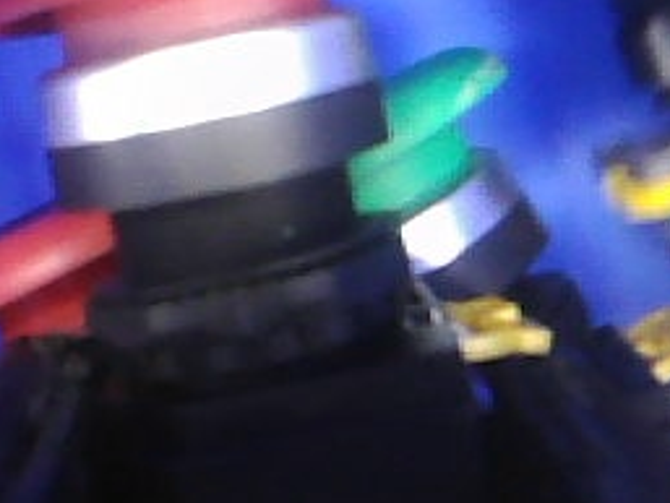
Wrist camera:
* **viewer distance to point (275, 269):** 104mm
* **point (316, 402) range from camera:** 101mm
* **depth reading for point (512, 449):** 109mm
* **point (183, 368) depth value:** 104mm
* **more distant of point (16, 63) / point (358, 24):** Point (16, 63)
